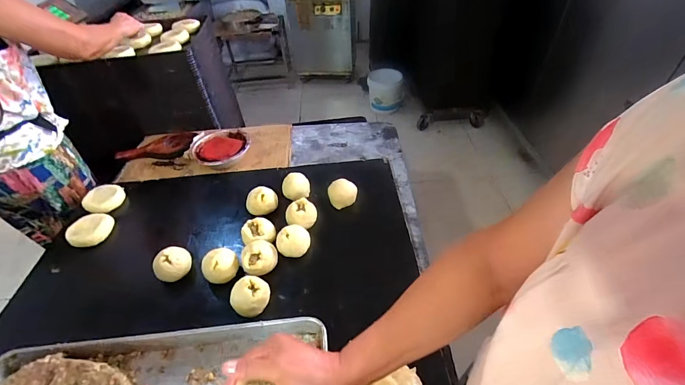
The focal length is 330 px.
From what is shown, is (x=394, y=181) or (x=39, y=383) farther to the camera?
(x=394, y=181)

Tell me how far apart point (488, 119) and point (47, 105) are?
8.281 ft

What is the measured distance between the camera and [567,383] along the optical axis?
22.9cm

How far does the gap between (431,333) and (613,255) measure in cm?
19.8

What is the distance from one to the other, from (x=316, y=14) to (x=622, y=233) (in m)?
2.625

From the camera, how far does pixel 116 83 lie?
1067 mm

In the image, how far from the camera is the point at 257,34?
2.567 m

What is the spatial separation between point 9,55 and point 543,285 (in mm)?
1169

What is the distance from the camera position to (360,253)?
2.571 ft

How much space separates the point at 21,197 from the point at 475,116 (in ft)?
8.266

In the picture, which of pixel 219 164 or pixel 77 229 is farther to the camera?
pixel 219 164

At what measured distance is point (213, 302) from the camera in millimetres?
726

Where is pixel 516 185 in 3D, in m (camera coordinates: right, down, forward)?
(1.149, -0.045, 2.172)

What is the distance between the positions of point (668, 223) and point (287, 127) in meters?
1.086

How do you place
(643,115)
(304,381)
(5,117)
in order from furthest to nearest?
(5,117) → (304,381) → (643,115)

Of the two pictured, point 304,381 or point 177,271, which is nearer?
point 304,381

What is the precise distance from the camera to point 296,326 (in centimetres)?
62.0

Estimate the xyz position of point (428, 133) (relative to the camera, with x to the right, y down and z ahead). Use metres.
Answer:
(0.633, -0.435, 2.431)

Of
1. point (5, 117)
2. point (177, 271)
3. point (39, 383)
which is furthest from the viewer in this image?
point (5, 117)

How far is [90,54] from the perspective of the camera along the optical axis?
2.989 feet

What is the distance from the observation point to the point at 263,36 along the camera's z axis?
8.556 feet

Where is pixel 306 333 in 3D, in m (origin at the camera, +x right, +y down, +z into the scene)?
(-0.069, 0.270, 0.630)

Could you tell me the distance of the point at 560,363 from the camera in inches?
9.39
